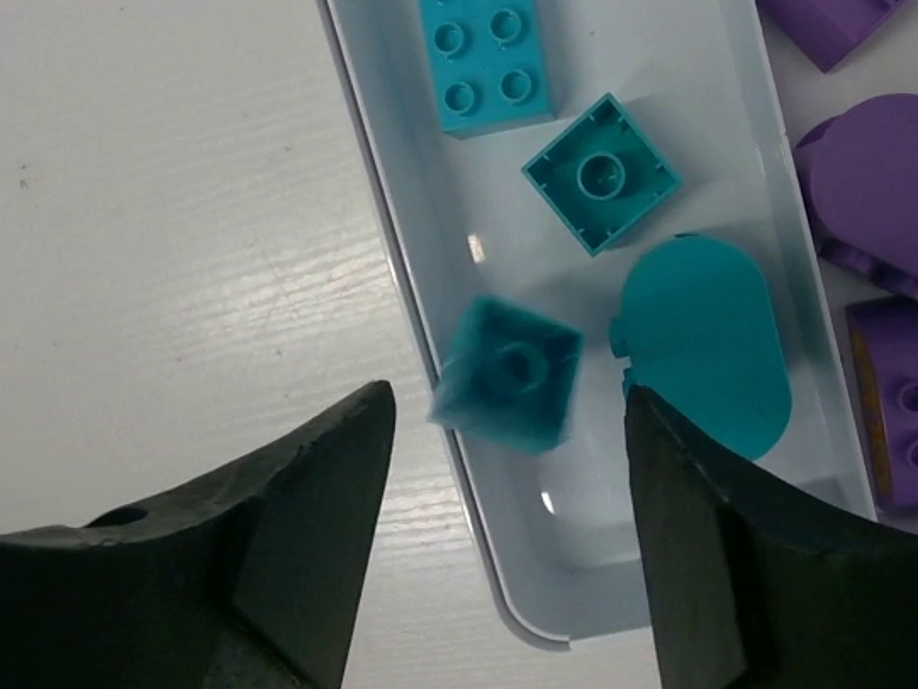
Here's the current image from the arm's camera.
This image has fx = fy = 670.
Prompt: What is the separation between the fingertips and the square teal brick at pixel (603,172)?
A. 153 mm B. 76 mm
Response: B

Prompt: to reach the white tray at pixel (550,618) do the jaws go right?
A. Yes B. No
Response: A

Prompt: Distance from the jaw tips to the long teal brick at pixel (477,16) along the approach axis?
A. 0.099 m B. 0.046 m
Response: A

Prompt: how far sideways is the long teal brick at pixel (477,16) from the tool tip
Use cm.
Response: Left: 1.0 cm.

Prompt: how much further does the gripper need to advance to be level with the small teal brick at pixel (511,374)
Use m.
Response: 0.010 m.

